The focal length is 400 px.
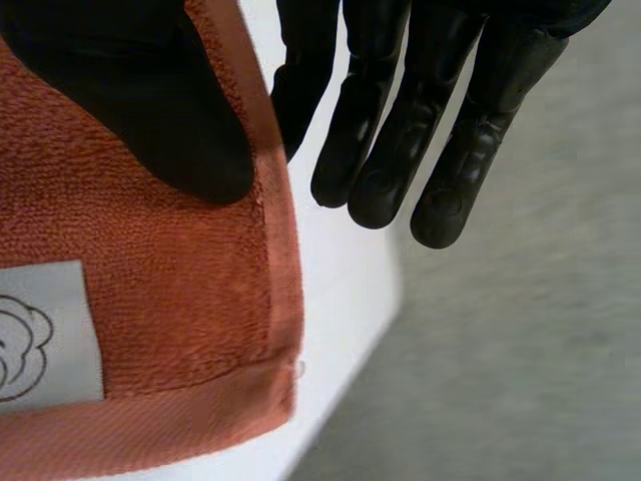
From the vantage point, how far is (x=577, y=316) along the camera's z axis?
1.787 ft

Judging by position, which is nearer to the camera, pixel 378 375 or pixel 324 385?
pixel 324 385

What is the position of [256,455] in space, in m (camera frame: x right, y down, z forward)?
(-0.046, 0.165, 0.297)

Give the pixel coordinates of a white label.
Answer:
(41, 330)

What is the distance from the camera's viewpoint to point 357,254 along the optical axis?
0.502 metres

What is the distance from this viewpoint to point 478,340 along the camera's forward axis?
0.620m

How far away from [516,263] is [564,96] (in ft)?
0.745

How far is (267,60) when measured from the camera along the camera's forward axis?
14.13 inches

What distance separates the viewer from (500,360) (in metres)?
0.613

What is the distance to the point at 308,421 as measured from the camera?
1.200 feet

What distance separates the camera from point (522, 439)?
2.062 feet

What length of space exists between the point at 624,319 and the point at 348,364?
15.01 inches

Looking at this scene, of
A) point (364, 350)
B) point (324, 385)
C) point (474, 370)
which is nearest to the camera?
point (324, 385)

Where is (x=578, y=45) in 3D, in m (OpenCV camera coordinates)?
(0.313, -0.229, 0.467)

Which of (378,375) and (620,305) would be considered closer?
(620,305)

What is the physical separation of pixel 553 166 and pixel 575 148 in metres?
0.032

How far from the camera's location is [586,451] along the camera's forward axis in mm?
586

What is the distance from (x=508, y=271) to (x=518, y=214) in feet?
0.277
